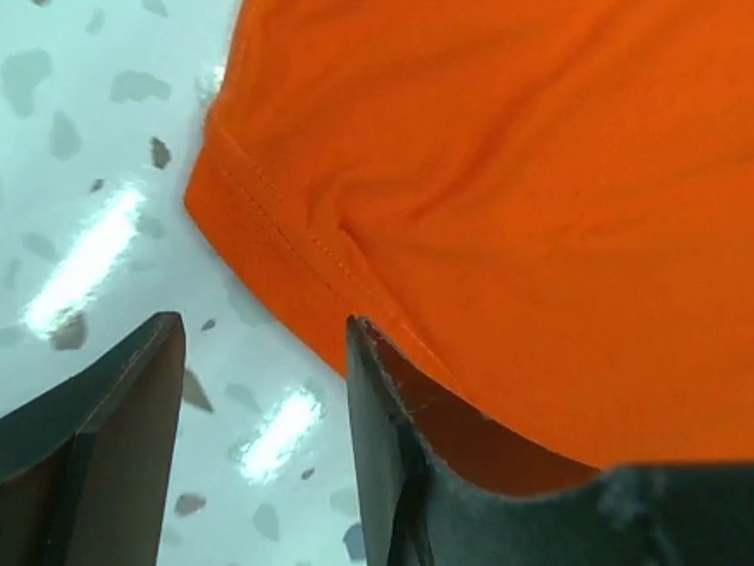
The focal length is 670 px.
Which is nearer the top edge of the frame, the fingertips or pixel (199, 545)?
the fingertips
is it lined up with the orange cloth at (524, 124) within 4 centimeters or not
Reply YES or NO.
NO
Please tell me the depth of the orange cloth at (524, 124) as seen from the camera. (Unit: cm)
23.2
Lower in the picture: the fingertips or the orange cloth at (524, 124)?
the fingertips
